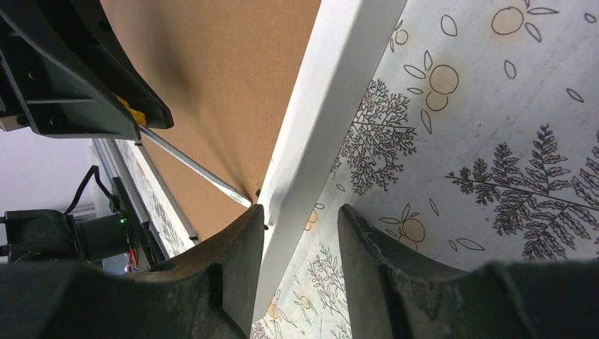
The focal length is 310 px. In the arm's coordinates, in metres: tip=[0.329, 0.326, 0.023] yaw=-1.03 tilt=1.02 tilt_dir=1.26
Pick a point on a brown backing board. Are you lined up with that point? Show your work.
Brown backing board: pixel (215, 51)
Where the gripper would land, going straight down: (326, 203)
Offset right in the picture ≈ -0.067 m
Offset up in the picture ≈ 0.083 m
Picture right, in the arm's axes = (cos(yaw), sin(yaw)) = (cos(-1.03), sin(-1.03)) = (0.515, -0.857)
Picture up, in the arm's axes = (-sin(yaw), cos(yaw)) = (0.857, 0.515)
Move = offset right · picture right + offset up · picture up = -0.067 · (0.515, -0.857) + 0.083 · (0.857, 0.515) = (0.037, 0.100) m
Goal = tip + move = (0.329, 0.326) + (0.037, 0.100) = (0.366, 0.426) m
Distance to move = √(0.037² + 0.100²) = 0.107 m
Lined up (within 0.02 m)? 0.107 ≥ 0.02, so no
